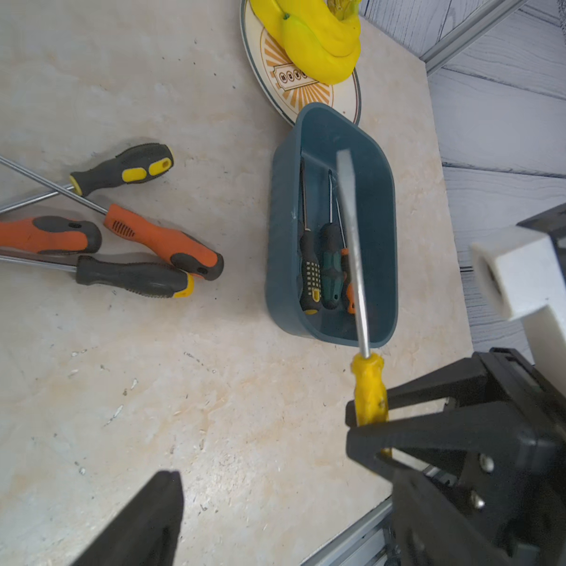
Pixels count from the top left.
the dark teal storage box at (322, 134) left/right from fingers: 5.6cm right
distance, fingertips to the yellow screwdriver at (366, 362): 8.5cm
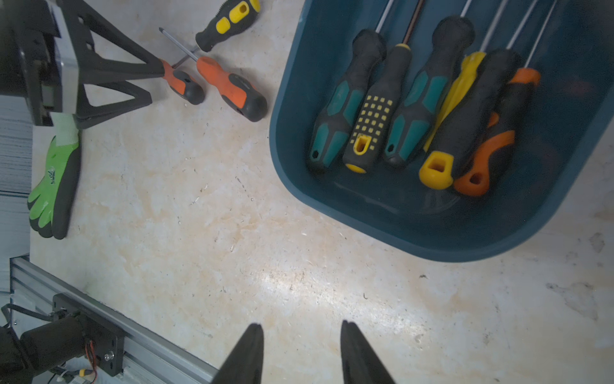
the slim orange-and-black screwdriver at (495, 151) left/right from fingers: 12.3cm right
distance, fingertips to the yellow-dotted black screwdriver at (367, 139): 12.8cm
